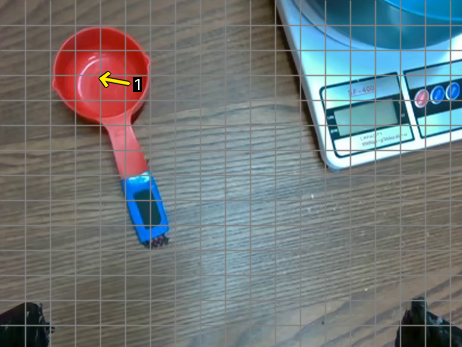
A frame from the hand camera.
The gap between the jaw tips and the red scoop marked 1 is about 23 centimeters.
